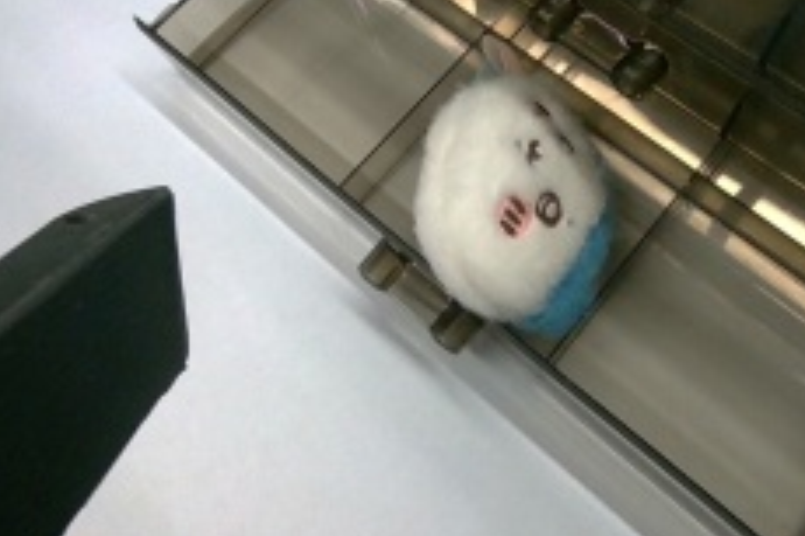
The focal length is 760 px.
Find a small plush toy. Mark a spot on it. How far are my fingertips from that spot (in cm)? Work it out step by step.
Where the fingertips would meet: pixel (541, 208), depth ≈ 11.2 cm
Small plush toy: pixel (512, 190), depth ≈ 16.8 cm
Forward = object depth - fingertip depth = 16.8 - 11.2 = 5.6 cm
Right of the fingertips ≈ -0.2 cm
Down from the fingertips ≈ 0.0 cm
Distance = sqrt(forward^2 + right^2 + down^2) = sqrt(5.6^2 + (-0.2)^2 + 0.0^2) = 5.6 cm
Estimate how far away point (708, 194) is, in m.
0.213
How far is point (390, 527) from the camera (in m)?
0.187
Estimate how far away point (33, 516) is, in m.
0.063
